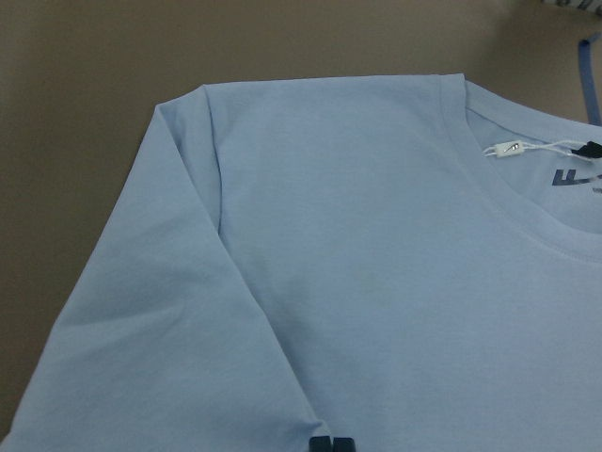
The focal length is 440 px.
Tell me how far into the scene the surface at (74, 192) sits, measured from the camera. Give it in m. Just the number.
0.218
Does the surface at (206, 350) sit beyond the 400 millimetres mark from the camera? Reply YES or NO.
NO.
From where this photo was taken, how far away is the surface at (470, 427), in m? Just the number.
0.201
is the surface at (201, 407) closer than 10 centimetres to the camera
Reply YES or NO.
NO.
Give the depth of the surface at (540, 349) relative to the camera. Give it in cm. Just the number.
22.1
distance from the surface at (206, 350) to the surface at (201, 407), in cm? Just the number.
2.3
